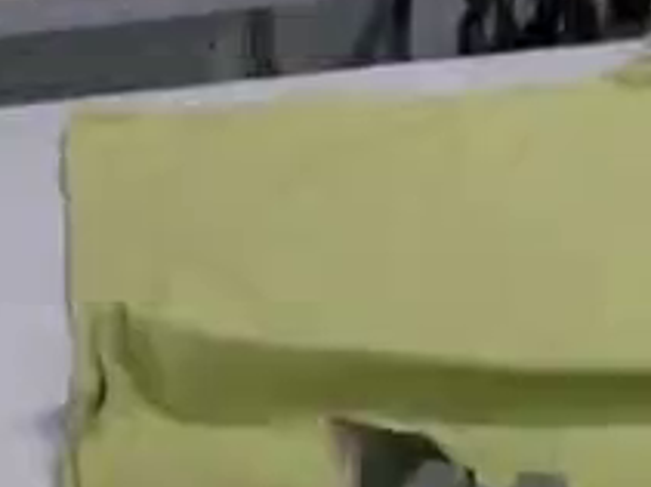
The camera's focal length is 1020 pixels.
* **viewer distance to the T-shirt near (559, 294):** 35.9 centimeters.
* **point (522, 146) depth estimate:** 46.4 centimeters.
* **point (297, 143) camera depth:** 46.3 centimeters.
* **point (464, 121) depth:** 48.6 centimeters.
* **estimated depth of point (365, 155):** 45.5 centimeters.
